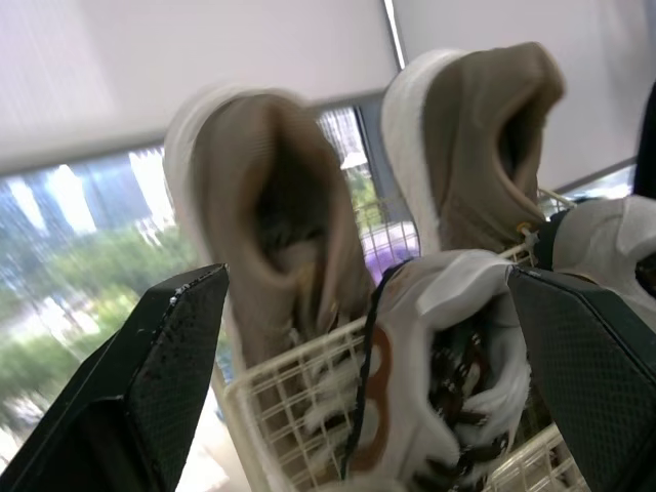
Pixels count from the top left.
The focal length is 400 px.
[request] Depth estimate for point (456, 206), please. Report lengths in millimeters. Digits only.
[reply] 221
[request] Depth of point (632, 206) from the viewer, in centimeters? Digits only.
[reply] 17.9
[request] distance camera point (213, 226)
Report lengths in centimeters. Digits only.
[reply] 16.8
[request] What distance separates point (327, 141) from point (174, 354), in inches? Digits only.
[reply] 5.3
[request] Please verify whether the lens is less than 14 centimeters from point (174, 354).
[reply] Yes
